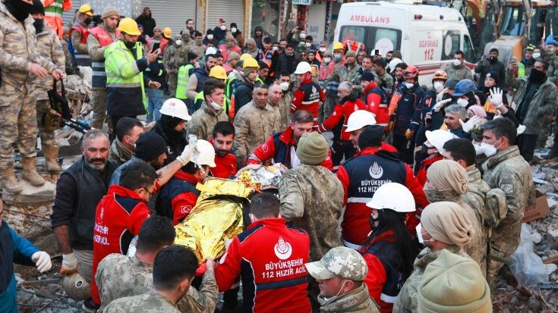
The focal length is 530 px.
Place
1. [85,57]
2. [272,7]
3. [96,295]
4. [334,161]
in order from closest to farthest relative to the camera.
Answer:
[96,295], [334,161], [85,57], [272,7]

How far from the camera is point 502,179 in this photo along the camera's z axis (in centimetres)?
505

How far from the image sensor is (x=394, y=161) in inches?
191

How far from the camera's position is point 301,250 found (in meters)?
3.64

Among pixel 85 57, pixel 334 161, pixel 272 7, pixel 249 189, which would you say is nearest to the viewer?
pixel 249 189

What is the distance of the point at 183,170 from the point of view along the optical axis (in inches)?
182

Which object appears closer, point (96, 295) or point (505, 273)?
point (96, 295)

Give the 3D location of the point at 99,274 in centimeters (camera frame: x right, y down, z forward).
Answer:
(-106, 70, 313)

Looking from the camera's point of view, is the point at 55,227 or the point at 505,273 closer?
the point at 55,227

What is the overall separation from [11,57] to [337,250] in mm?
4264

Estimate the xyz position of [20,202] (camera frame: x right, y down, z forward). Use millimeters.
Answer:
(-2941, 526, 6003)

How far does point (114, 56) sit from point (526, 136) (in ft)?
25.4

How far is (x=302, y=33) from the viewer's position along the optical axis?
61.9ft

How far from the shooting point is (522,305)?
5778mm

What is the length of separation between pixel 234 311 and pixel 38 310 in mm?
1818

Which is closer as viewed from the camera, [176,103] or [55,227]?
[55,227]

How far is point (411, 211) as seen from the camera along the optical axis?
3860 millimetres

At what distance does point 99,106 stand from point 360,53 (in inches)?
277

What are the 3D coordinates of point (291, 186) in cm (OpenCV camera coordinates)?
(10, 24, 427)

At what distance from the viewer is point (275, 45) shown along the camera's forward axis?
1625cm

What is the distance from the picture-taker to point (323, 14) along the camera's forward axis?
30.1m

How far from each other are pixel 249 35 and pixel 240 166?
19337mm

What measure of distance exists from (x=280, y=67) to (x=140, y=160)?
10402 mm
